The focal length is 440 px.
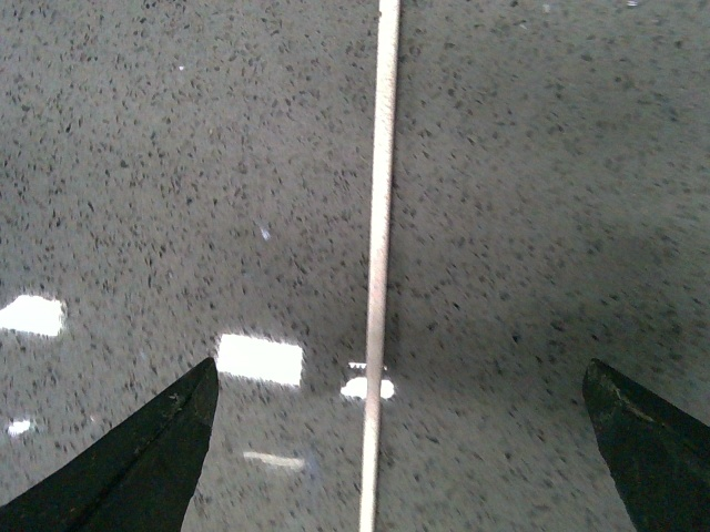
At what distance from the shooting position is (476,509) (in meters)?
0.15

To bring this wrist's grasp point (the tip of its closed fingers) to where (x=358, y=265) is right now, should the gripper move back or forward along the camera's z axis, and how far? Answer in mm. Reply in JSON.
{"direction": "forward", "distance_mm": 57}

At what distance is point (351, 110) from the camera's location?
155 mm

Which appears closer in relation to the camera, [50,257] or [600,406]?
[600,406]

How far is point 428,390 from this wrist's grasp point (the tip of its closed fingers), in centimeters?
6.1

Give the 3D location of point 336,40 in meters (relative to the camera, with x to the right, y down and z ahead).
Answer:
(-0.007, -0.082, 0.155)

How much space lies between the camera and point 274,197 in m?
0.16

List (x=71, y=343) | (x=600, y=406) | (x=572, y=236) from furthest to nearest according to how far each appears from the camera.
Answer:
(x=71, y=343) → (x=572, y=236) → (x=600, y=406)

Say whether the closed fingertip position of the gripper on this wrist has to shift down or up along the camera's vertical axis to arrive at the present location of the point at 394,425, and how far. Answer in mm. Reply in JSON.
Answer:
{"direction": "down", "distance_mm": 32}

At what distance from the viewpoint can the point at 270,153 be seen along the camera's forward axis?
16.0 centimetres

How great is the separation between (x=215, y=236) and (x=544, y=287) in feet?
0.39

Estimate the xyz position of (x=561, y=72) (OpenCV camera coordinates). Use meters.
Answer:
(0.068, -0.066, 0.145)

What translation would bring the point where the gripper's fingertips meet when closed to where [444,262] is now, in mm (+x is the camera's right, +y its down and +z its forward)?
(23, -26, 52)

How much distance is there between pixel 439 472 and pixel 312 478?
4.7 centimetres

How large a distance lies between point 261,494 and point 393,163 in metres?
0.13

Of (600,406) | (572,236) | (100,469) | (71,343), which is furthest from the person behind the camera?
(71,343)

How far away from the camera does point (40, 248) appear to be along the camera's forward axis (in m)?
0.17

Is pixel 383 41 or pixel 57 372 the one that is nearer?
pixel 383 41

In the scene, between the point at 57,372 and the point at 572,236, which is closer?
the point at 572,236

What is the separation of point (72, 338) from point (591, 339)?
19.4 centimetres

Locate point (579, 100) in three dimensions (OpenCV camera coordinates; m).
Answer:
(0.074, -0.057, 0.145)

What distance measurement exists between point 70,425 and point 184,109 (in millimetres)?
133

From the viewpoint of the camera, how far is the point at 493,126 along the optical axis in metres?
0.15

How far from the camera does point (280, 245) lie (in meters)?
0.16

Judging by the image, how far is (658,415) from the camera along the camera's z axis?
0.261 ft

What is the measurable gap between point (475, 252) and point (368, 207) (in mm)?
40

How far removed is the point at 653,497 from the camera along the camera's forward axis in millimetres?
80
